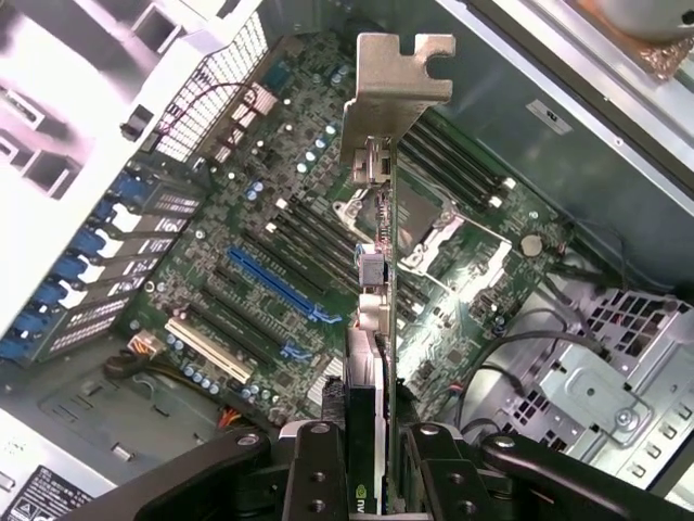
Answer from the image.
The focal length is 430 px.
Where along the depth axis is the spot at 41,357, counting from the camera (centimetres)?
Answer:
28 cm
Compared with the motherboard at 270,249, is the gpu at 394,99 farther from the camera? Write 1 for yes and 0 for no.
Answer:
0
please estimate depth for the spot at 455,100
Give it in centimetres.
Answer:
34 cm
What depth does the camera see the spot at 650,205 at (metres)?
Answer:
0.27 m
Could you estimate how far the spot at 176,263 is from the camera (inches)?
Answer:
15 in
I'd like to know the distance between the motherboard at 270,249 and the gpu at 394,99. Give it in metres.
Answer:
0.29 m
